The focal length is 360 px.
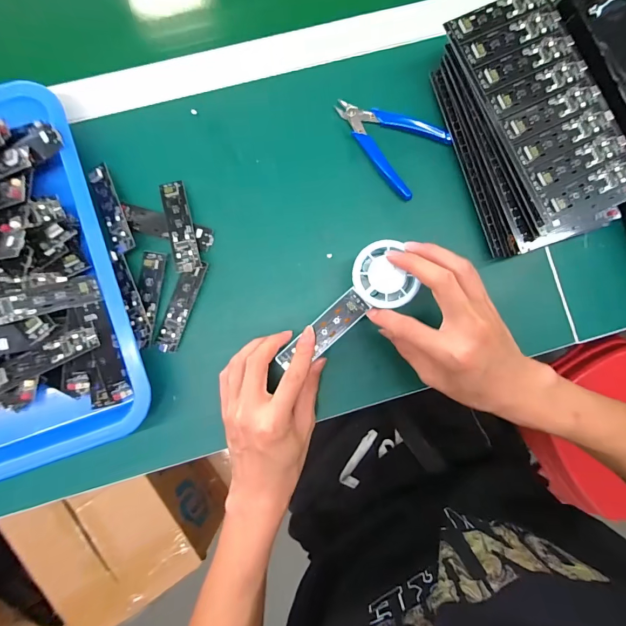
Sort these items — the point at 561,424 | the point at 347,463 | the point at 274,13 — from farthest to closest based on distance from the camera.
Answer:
the point at 274,13 > the point at 347,463 > the point at 561,424

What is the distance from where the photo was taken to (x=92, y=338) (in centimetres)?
32.0

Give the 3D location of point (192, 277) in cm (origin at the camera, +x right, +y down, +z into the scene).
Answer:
(-11.4, -3.5, 35.3)

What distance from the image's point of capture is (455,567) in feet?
0.898

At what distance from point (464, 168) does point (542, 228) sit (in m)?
0.099

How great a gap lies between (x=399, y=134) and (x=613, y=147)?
18.9cm

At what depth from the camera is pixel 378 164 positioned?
355 mm

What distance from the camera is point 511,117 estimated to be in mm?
299

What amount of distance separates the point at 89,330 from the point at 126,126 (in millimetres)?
202

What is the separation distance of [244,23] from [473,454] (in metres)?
1.352

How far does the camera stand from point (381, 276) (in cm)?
30.2

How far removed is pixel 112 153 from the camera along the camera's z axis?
357 mm

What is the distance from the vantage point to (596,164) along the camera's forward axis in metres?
0.297

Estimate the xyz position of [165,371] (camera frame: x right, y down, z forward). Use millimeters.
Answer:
(-140, 55, 360)

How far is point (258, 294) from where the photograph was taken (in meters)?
0.368

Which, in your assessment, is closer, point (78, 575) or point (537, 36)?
point (537, 36)

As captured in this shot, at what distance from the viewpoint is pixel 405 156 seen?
0.361 metres

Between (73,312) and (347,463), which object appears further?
(347,463)

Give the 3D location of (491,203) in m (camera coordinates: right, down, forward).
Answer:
(0.172, -0.106, 0.336)

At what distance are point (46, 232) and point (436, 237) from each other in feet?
1.193

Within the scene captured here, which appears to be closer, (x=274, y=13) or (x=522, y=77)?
(x=522, y=77)

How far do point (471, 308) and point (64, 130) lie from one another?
0.382 metres

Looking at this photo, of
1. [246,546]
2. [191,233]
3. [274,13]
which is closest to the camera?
[246,546]
